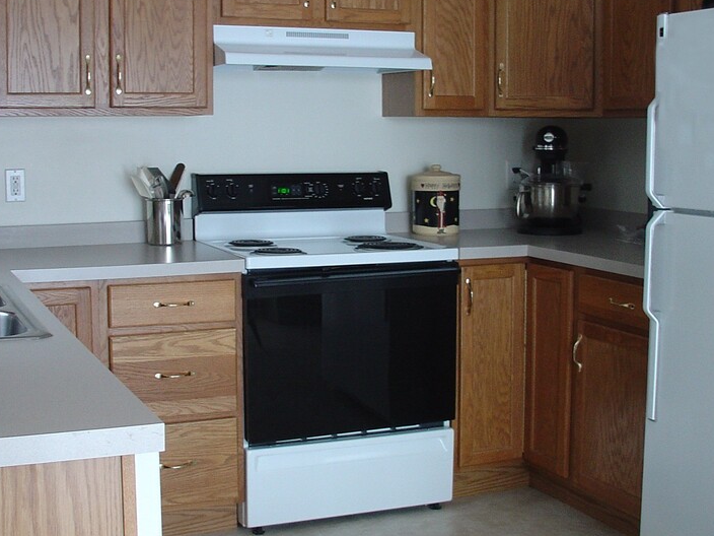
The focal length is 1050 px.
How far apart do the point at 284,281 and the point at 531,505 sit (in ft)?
4.02

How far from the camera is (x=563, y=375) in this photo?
367 centimetres

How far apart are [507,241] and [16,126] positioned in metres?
1.82

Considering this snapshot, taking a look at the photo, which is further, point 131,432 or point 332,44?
point 332,44

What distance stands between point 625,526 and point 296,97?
76.6 inches

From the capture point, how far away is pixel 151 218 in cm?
371

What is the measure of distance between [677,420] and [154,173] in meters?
1.93

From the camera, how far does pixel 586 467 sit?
358 cm

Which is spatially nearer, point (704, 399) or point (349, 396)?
point (704, 399)

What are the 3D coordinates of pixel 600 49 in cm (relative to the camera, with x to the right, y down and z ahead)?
(91, -82, 396)

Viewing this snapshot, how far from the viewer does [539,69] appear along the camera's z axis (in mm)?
3960

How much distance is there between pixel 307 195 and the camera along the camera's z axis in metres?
4.02

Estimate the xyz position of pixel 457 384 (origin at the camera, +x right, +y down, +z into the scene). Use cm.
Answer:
(36, 41, 376)

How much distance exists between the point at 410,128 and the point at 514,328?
0.96 metres

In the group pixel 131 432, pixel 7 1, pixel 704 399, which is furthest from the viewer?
pixel 7 1

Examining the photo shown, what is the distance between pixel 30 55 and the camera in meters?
3.35

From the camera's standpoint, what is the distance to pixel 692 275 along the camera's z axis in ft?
9.16

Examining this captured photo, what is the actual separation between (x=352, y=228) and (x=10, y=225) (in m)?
1.29

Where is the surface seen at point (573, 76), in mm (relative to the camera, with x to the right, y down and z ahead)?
(813, -720, 3968)

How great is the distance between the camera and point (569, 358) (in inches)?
143

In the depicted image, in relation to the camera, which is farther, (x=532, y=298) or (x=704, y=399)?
(x=532, y=298)

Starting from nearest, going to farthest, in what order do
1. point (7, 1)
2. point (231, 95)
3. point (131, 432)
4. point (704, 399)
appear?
1. point (131, 432)
2. point (704, 399)
3. point (7, 1)
4. point (231, 95)

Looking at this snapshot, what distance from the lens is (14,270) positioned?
3.10 metres
